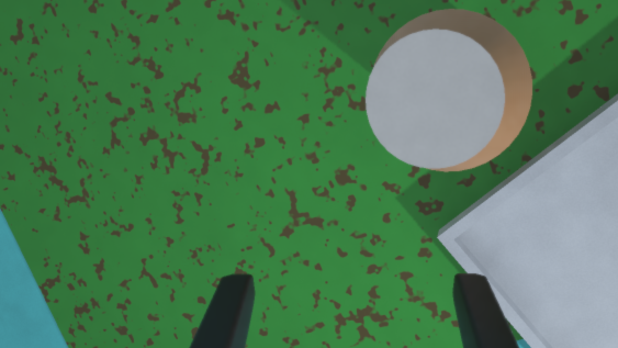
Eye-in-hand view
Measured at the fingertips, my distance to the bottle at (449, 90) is 46 mm.
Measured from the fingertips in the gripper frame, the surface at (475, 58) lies 26 mm right, 35 mm up and 30 mm forward.
